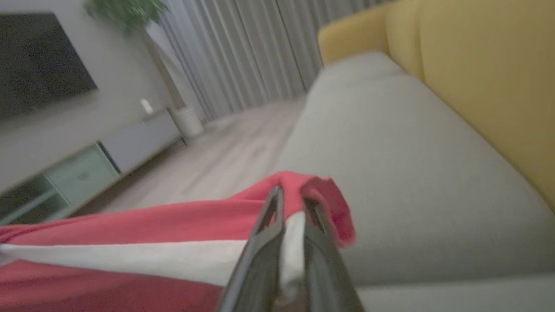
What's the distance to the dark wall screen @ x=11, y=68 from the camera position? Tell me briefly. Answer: The camera is separated from the dark wall screen @ x=11, y=68 by 192.5 centimeters.
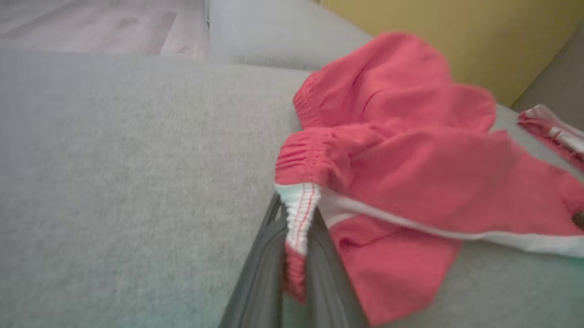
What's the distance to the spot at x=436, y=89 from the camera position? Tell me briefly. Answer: The camera is separated from the spot at x=436, y=89 by 13.1 centimeters.
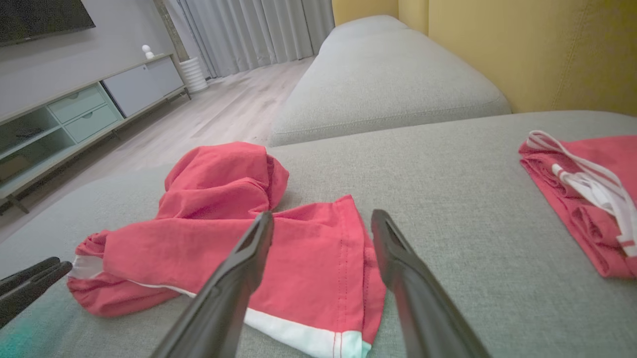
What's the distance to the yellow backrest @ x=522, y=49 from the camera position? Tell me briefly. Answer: The camera is separated from the yellow backrest @ x=522, y=49 by 47.8 centimeters.
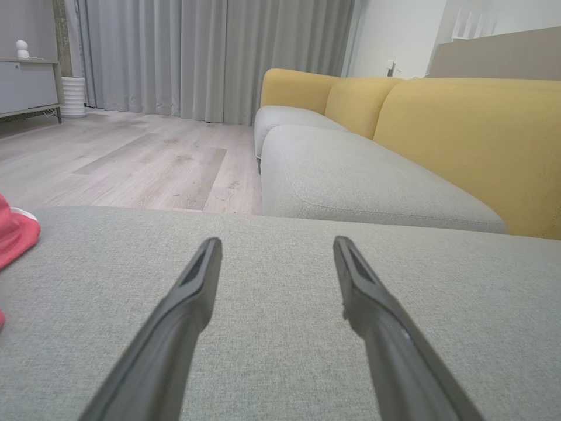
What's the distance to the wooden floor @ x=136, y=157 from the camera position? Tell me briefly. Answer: The camera is separated from the wooden floor @ x=136, y=157 by 184.3 centimeters.
